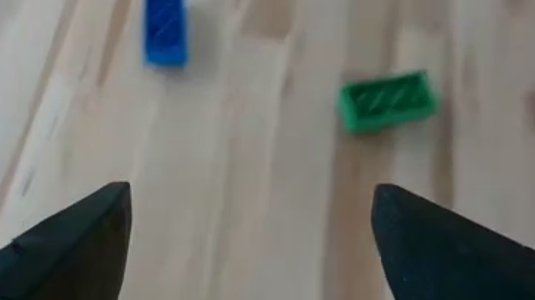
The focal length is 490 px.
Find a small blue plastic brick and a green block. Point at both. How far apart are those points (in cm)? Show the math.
Small blue plastic brick: at (165, 12), depth ≈ 37.8 cm
Green block: at (390, 102), depth ≈ 34.9 cm
Offset in the image plane ≈ 18.1 cm
Depth offset = 37.8 - 34.9 = 2.9 cm
Distance = √(offset in the image plane² + depth offset²) = √(18.1² + 2.9²) = 18.3 cm
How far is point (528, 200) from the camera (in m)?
0.341
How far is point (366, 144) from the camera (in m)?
0.358
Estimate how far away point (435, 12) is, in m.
0.405
